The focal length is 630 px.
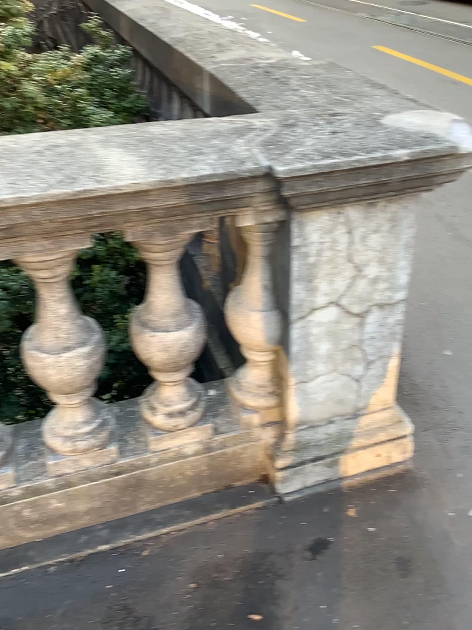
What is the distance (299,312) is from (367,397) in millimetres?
433

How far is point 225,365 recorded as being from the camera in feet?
6.41

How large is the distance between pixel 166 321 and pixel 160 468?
1.55 ft

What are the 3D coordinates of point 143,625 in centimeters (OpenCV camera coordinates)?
(-23, 77, 159)

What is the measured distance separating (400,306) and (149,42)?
1.89 meters

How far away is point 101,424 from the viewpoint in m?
1.79

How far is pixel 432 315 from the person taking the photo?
272 cm

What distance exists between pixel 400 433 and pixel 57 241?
1.20 meters

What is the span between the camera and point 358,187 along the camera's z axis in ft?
4.61

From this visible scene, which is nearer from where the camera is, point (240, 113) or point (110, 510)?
point (240, 113)

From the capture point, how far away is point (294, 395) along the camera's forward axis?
1780 millimetres

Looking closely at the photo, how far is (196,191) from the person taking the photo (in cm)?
130

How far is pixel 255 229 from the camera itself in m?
1.59

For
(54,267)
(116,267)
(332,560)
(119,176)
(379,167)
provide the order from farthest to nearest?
(116,267), (332,560), (54,267), (379,167), (119,176)

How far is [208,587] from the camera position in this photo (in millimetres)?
1669

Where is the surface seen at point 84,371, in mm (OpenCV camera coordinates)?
(-388, 143, 1609)

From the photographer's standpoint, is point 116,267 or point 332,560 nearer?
point 332,560

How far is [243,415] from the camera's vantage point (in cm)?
185

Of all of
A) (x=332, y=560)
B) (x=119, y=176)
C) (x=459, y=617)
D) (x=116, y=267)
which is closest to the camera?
(x=119, y=176)

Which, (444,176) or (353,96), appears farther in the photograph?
(353,96)

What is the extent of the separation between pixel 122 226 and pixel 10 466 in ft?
2.50

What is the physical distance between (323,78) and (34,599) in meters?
1.63

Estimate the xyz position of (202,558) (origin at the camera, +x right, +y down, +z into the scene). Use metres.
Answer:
(-0.09, 0.66, 1.74)
